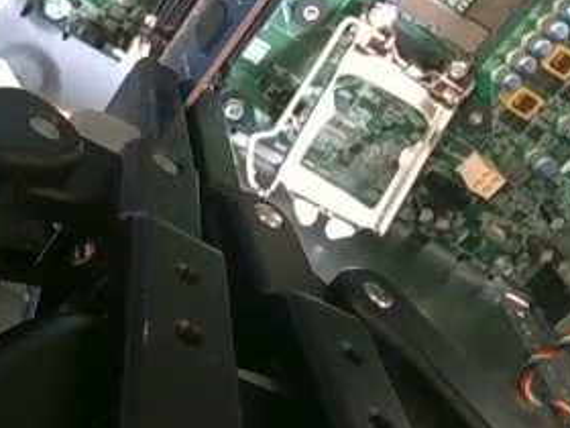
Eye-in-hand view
Depth-wise, of the spot at (544, 72) and the spot at (377, 292), the nearer is the spot at (377, 292).
The picture puts the spot at (80, 241) at a depth of 10.8 cm.
The spot at (86, 172) sits 11.2 cm from the camera.
The actual distance between the spot at (542, 64) and the spot at (283, 235) is close to 19.3 cm.
The spot at (544, 72) lies at a distance from the spot at (377, 292) of about 20.1 cm.
The distance from the camera to the spot at (542, 64) is 28.7 cm.
From the viewpoint of this photo, the spot at (283, 235) is 12.4 cm away.
